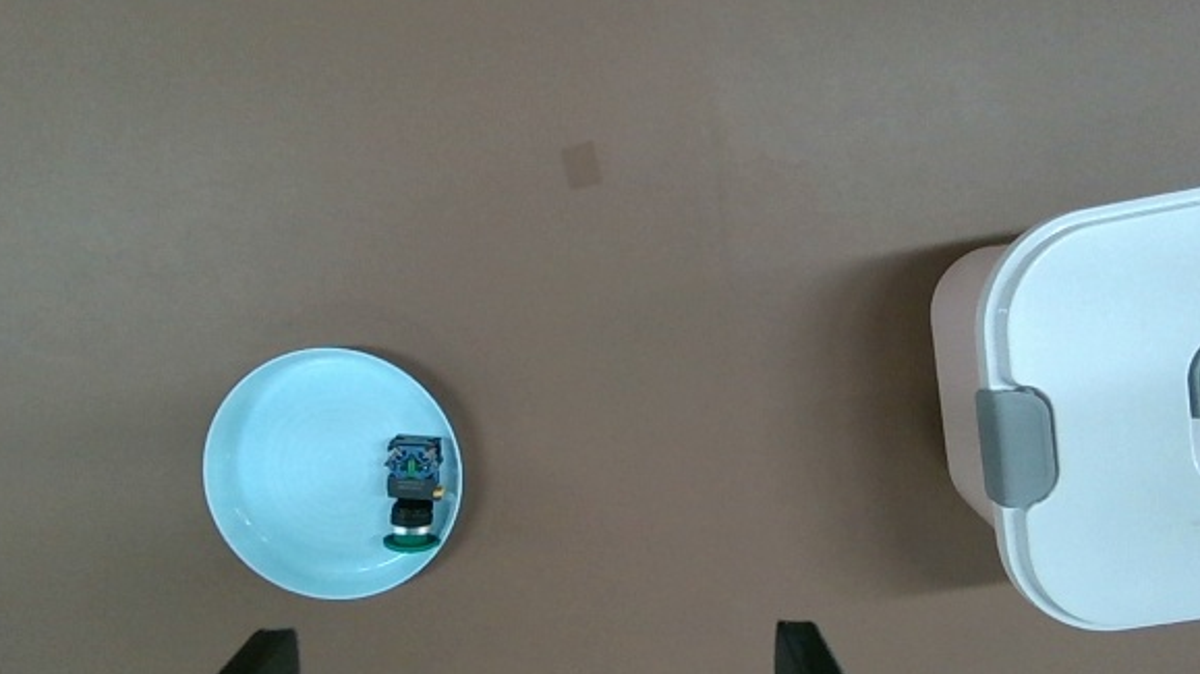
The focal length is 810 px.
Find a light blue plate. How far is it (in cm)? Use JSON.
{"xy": [303, 430], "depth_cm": 58.1}
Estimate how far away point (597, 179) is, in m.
0.561
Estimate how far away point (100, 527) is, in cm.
59.0
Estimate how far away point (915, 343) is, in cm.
57.5
